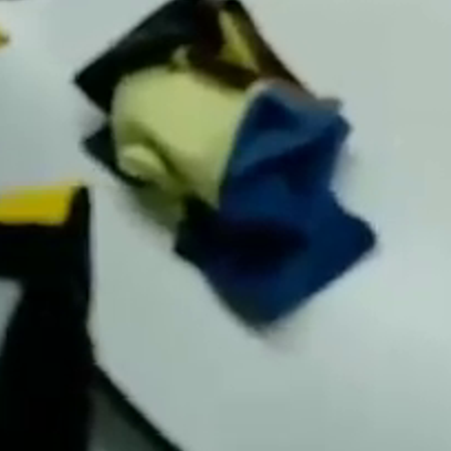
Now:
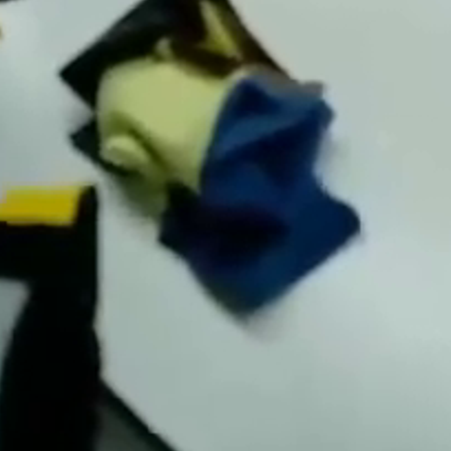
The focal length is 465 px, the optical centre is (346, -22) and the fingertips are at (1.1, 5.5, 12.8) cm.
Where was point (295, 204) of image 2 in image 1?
[312, 219]
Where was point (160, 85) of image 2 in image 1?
[177, 95]
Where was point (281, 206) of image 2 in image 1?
[299, 220]
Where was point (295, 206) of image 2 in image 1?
[312, 221]
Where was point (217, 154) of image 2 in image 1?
[236, 169]
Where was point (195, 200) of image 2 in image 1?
[214, 213]
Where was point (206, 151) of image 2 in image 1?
[226, 166]
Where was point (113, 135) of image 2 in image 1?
[129, 145]
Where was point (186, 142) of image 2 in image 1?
[205, 155]
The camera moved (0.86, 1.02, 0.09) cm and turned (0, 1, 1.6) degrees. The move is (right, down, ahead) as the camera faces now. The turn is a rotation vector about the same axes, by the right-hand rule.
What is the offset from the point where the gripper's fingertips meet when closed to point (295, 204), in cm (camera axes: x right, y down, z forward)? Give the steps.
In image 1: (312, 219)
Lens distortion: too large to triangulate
Estimated depth: about 22.5 cm
Right of the camera: about -2.7 cm
Down from the camera: about 12.0 cm
From the fingertips = (right, down, depth) - fingertips = (-2.7, 12.0, 22.5) - (1.1, 5.5, 12.8) = (-3.8, 6.5, 9.7) cm
Between the fingers? no
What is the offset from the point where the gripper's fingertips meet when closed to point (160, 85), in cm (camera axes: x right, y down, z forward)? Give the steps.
In image 1: (177, 95)
Lens distortion: significant, but it mostly cancels in the depth
Without the rotation = (177, 95) rotated by (0, -1, -1.6) degrees = (171, 101)
Disparity in y = 101 - 85 = 16 px
Pixels from centre = 101 - (-22) = 123 px
Depth = (focal length * move down - pixels from centre * move ahead) / disparity = (465 * 1.02 - 123 * 0.09) / 16 = (474.3 - 11.07) / 16 = 463.23 / 16 = 29.0 cm
Right of the camera: about -12.5 cm
Down from the camera: about 7.2 cm
From the fingertips = (right, down, depth) - fingertips = (-12.5, 7.2, 29.0) - (1.1, 5.5, 12.8) = (-13.6, 1.7, 16.2) cm
Between the fingers? no
